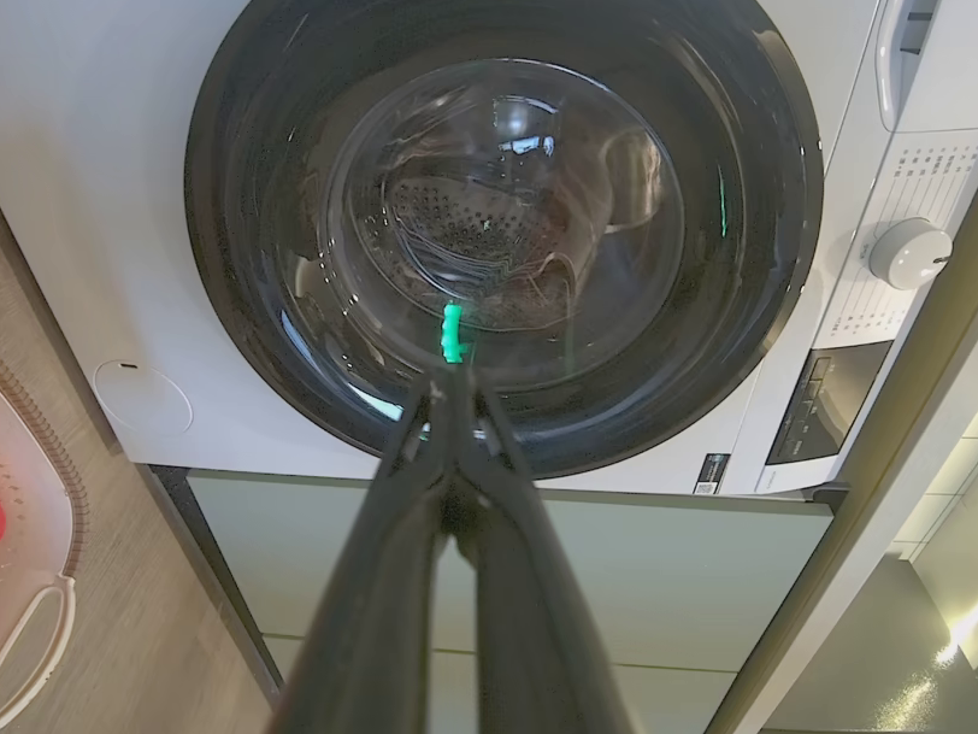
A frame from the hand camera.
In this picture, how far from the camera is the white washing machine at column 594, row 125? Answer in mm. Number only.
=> 426
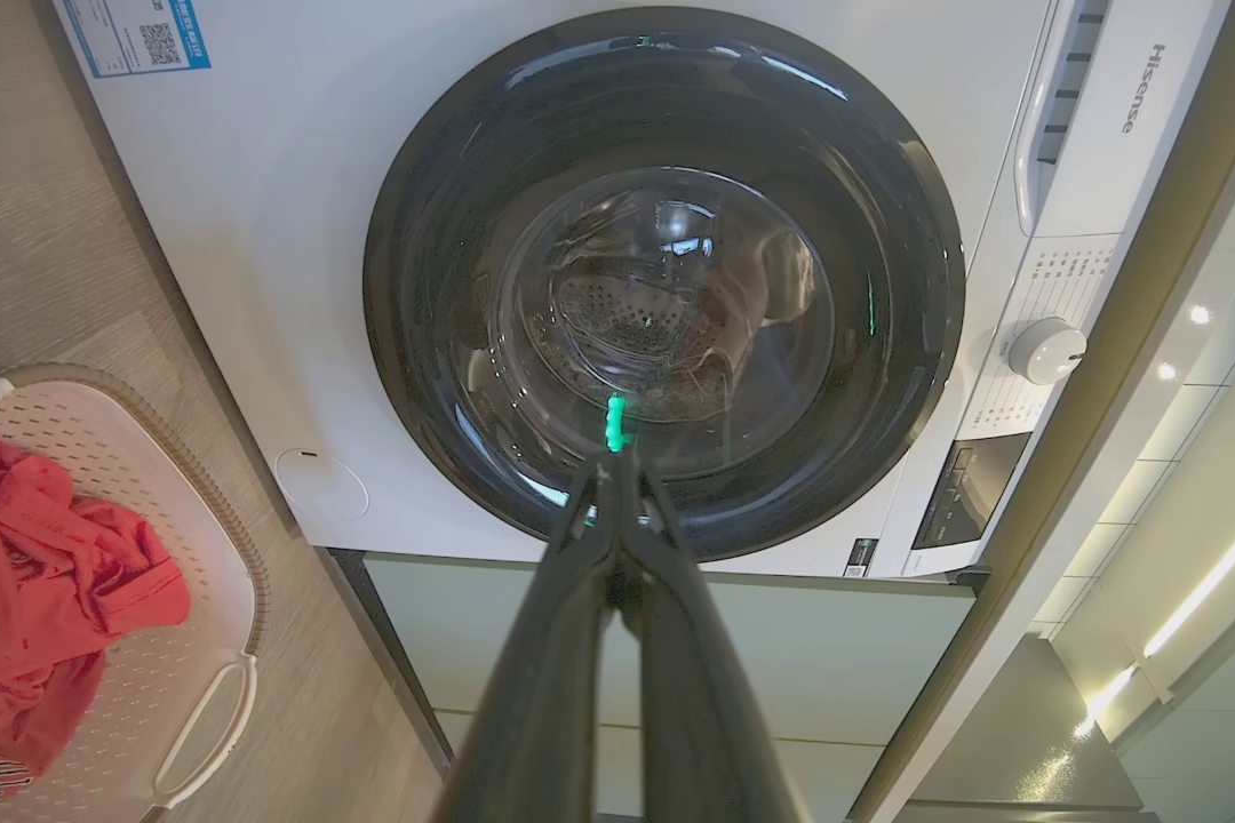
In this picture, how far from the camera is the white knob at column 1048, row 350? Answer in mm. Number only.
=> 422
